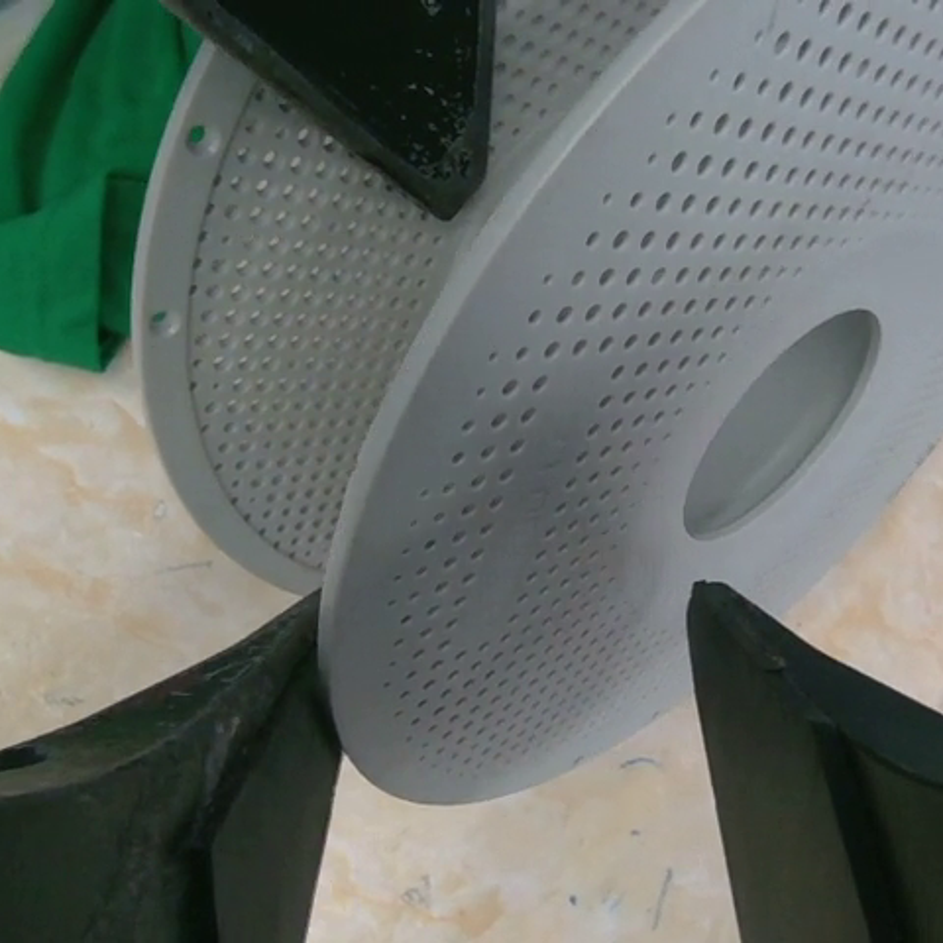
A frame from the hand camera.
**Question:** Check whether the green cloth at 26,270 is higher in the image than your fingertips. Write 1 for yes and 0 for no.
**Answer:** 1.

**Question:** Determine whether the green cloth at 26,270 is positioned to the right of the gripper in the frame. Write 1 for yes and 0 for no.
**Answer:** 0

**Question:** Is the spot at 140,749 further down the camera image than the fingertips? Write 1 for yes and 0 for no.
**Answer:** 1.

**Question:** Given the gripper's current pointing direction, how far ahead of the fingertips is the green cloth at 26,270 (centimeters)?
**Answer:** Approximately 13.7 centimeters.

